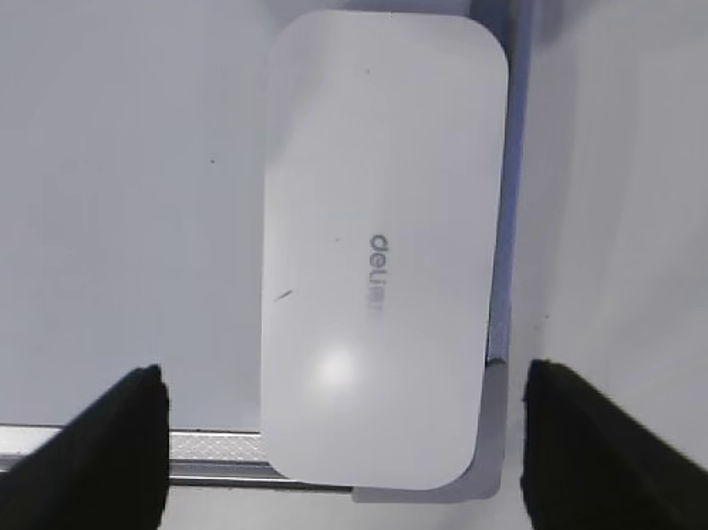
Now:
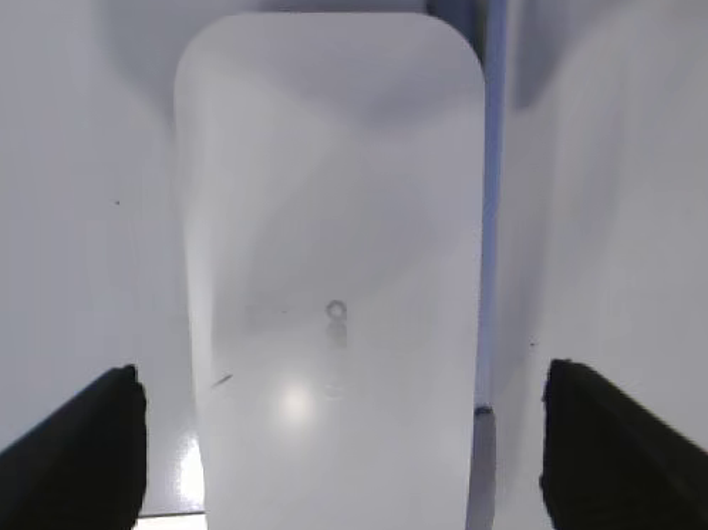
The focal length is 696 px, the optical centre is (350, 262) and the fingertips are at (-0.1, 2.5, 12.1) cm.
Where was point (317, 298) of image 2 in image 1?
[363, 230]
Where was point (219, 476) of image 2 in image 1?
[277, 378]
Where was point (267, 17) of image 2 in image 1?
[344, 15]
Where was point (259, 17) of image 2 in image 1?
[337, 15]
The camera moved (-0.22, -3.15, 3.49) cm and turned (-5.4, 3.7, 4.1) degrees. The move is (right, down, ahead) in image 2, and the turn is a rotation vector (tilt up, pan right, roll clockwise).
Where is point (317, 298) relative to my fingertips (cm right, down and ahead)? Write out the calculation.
Match in image 1: (363, 230)
Lens distortion: small
With the camera's turn undone = (363, 230) rotated by (5.4, -3.7, -4.1) degrees = (313, 165)
Parallax in y = 165 − 298 = -133 px
Pixels from centre = 165 − 262 = -97 px
Depth = (focal length × move down − pixels from centre × move ahead) ÷ parallax = (696 × (-3.15) − (-97) × 3.49) ÷ (-133) = (-2192.4 − (-338.53)) ÷ (-133) = -1853.87 ÷ (-133) = 13.9 cm
Right of the camera = (x − centre x) × depth ÷ focal length = (317 − 350) × 13.9 ÷ 696 = -0.7 cm
Down from the camera = (y − centre y) × depth ÷ focal length = (298 − 262) × 13.9 ÷ 696 = 0.7 cm
Offset = (right, down, depth) − fingertips = (-0.7, 0.7, 13.9) − (-0.1, 2.5, 12.1) = (-0.6, -1.8, 1.8) cm
Between the fingers? no
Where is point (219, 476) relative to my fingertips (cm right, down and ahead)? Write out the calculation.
Match in image 1: (277, 378)
Lens distortion: small
With the camera's turn undone = (277, 378) rotated by (5.4, -3.7, -4.1) degrees = (238, 319)
Parallax in y = 319 − 476 = -157 px
Pixels from centre = 319 − 262 = 57 px
Depth = (focal length × move down − pixels from centre × move ahead) ÷ parallax = (696 × (-3.15) − 57 × 3.49) ÷ (-157) = (-2192.4 − 198.93) ÷ (-157) = -2391.33 ÷ (-157) = 15.2 cm
Right of the camera = (x − centre x) × depth ÷ focal length = (219 − 350) × 15.2 ÷ 696 = -2.9 cm
Down from the camera = (y − centre y) × depth ÷ focal length = (476 − 262) × 15.2 ÷ 696 = 4.7 cm
Offset = (right, down, depth) − fingertips = (-2.9, 4.7, 15.2) − (-0.1, 2.5, 12.1) = (-2.8, 2.2, 3.1) cm
Between the fingers? no
